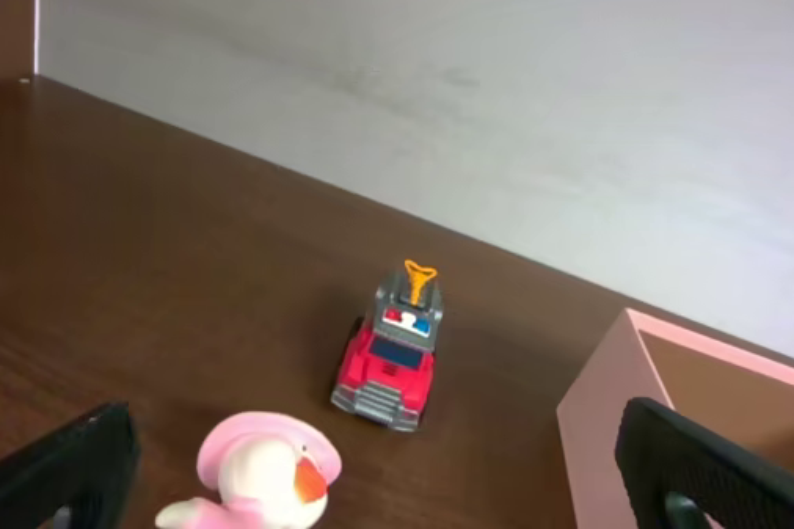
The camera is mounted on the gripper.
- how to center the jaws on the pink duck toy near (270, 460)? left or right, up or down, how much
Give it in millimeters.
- Translate 47 millimetres left and 109 millimetres down.
